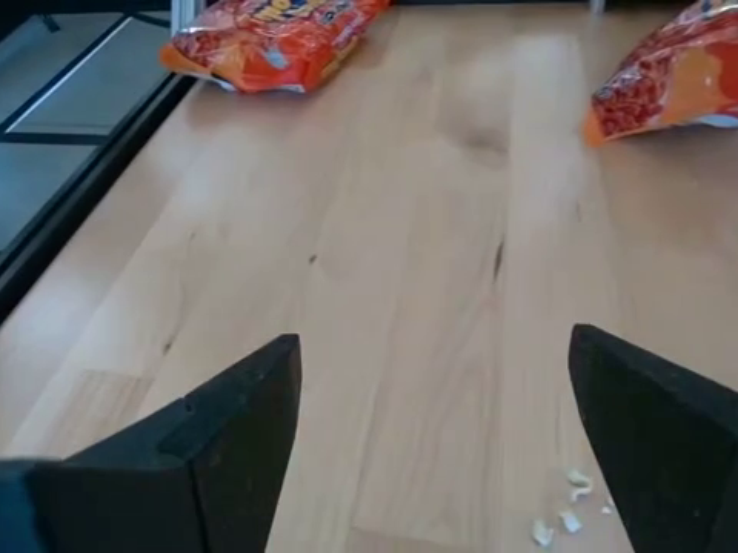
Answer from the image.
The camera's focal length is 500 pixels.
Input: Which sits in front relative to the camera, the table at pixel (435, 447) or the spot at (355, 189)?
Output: table at pixel (435, 447)
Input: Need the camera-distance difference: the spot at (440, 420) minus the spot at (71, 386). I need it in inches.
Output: -1.1
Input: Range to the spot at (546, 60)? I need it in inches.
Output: 13.3
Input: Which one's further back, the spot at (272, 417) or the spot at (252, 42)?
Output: spot at (252, 42)
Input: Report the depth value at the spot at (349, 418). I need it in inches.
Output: 7.3
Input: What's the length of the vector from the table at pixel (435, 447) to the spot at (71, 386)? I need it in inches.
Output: 6.0
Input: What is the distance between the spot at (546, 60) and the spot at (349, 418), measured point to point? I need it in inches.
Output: 11.1
